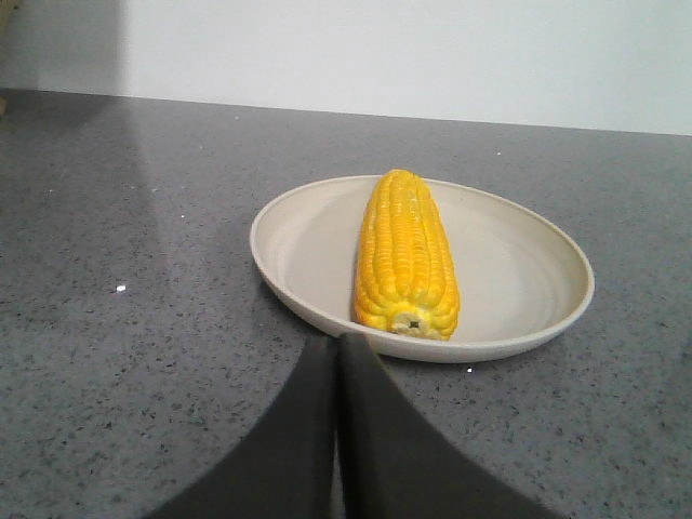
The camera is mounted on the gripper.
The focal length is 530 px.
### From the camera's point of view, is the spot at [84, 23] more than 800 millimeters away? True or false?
False.

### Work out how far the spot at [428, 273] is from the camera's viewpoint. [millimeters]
244 millimeters.

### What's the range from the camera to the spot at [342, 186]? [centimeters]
38.9 centimeters.

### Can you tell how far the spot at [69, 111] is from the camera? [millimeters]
578 millimeters.

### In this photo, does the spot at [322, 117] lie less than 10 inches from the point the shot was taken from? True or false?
False.

